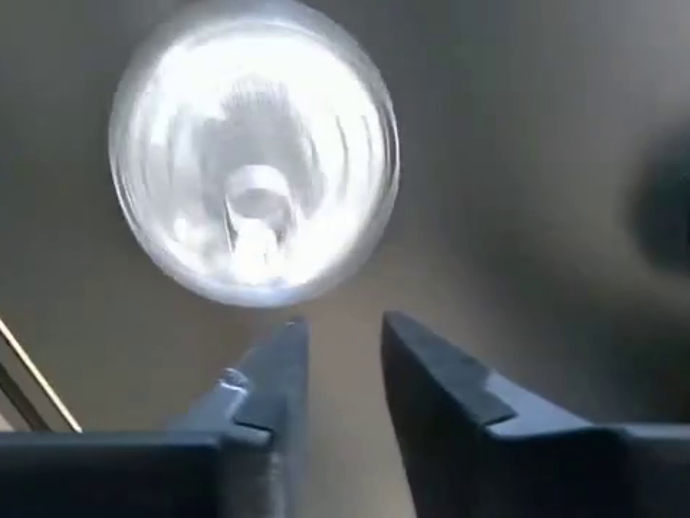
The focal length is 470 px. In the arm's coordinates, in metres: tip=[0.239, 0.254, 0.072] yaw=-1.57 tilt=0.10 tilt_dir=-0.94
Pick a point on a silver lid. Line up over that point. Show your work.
Silver lid: at (255, 151)
Going straight down, the gripper lands at: (318, 242)
Offset right in the image ≈ -0.024 m
Offset up in the image ≈ 0.036 m
Image right, in the arm's axes = (cos(yaw), sin(yaw)) = (cos(-1.57), sin(-1.57)) = (0.001, -1.000)
Image up, in the arm's axes = (-sin(yaw), cos(yaw)) = (1.000, 0.001)
Move = offset right · image right + offset up · image up = -0.024 · (0.001, -1.000) + 0.036 · (1.000, 0.001) = (0.036, 0.024) m
New position = tip + move = (0.239, 0.254) + (0.036, 0.024) = (0.275, 0.278) m
Distance to move = √(0.036² + 0.024²) = 0.043 m
Lined up before the move (within 0.02 m)? 0.043 ≥ 0.02, so no
